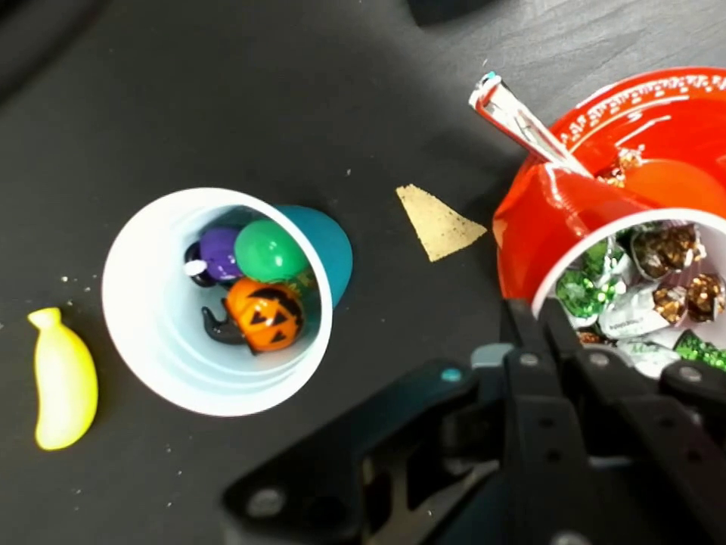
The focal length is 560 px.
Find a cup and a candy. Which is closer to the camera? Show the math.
Cup: pixel (223, 381), depth: about 25.7 cm
Candy: pixel (646, 311), depth: about 18.7 cm
Comparison: 18.7 < 25.7
Closer: candy
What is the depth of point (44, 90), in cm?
34.2
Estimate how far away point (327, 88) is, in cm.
32.8
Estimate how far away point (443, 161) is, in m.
0.332
